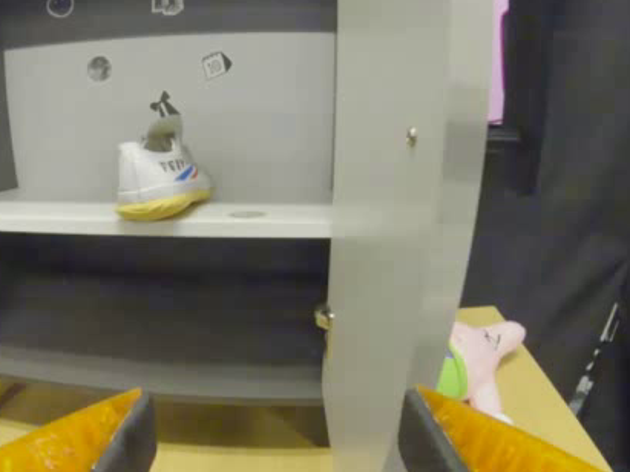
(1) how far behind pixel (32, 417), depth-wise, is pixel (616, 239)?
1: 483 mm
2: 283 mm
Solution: 1
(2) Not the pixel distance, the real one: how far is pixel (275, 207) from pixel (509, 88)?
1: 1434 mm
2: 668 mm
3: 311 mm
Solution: 2
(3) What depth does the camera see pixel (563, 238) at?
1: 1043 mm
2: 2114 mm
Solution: 1
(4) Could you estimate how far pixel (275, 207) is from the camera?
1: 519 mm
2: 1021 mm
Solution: 1
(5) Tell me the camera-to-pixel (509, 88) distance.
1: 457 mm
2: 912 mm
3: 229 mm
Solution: 2
